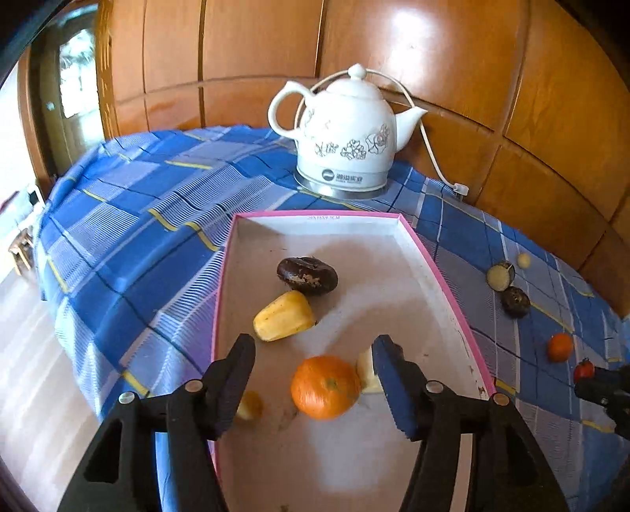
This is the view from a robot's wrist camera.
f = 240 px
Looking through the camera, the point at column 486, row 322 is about 209 millimeters away.
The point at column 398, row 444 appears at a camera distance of 128 millimeters.
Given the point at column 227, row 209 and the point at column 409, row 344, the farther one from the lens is the point at column 227, row 209.
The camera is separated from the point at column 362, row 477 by 112 millimeters.
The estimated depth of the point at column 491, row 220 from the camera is 371 millimeters.
